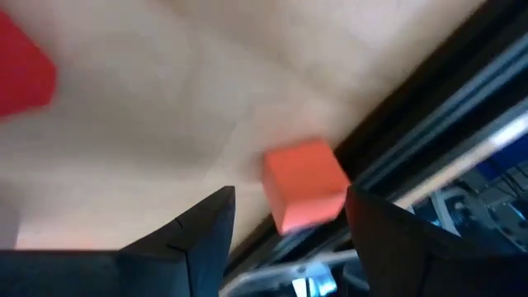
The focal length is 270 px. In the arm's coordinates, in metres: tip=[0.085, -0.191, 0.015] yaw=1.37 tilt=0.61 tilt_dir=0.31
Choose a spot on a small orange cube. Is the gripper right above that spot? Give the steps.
Small orange cube: at (304, 183)
Where the gripper would land: (284, 182)
Offset right in the picture ≈ 0.009 m
Offset up in the picture ≈ -0.003 m
Picture right, in the arm's axes = (cos(yaw), sin(yaw)) = (cos(1.37), sin(1.37)) = (0.199, 0.980)
Picture up, in the arm's axes = (-sin(yaw), cos(yaw)) = (-0.980, 0.199)
Move = offset right * picture right + offset up * picture up = 0.009 * (0.199, 0.980) + (-0.003) * (-0.980, 0.199) = (0.005, 0.008) m
New position = tip + move = (0.085, -0.191) + (0.005, 0.008) = (0.090, -0.183) m
Distance to move = sqrt(0.005^2 + 0.008^2) = 0.009 m
Lined up (within 0.02 m)? 0.009 < 0.02, so yes
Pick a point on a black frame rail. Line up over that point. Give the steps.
Black frame rail: at (429, 107)
Where the gripper would land: (284, 182)
Offset right in the picture ≈ 0.061 m
Offset up in the picture ≈ 0.025 m
Picture right, in the arm's axes = (cos(yaw), sin(yaw)) = (cos(1.37), sin(1.37)) = (0.199, 0.980)
Picture up, in the arm's axes = (-sin(yaw), cos(yaw)) = (-0.980, 0.199)
Move = offset right * picture right + offset up * picture up = 0.061 * (0.199, 0.980) + 0.025 * (-0.980, 0.199) = (-0.012, 0.065) m
New position = tip + move = (0.085, -0.191) + (-0.012, 0.065) = (0.073, -0.126) m
Distance to move = sqrt((-0.012)^2 + 0.065^2) = 0.066 m
Lined up before the move (within 0.02 m)? 0.066 >= 0.02, so no
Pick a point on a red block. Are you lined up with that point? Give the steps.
Red block: at (23, 70)
Where the gripper would land: (284, 182)
Offset right in the picture ≈ -0.062 m
Offset up in the picture ≈ 0.063 m
Picture right, in the arm's axes = (cos(yaw), sin(yaw)) = (cos(1.37), sin(1.37)) = (0.199, 0.980)
Picture up, in the arm's axes = (-sin(yaw), cos(yaw)) = (-0.980, 0.199)
Move = offset right * picture right + offset up * picture up = -0.062 * (0.199, 0.980) + 0.063 * (-0.980, 0.199) = (-0.074, -0.048) m
New position = tip + move = (0.085, -0.191) + (-0.074, -0.048) = (0.011, -0.239) m
Distance to move = sqrt((-0.074)^2 + (-0.048)^2) = 0.088 m
Lined up (within 0.02 m)? 0.088 >= 0.02, so no
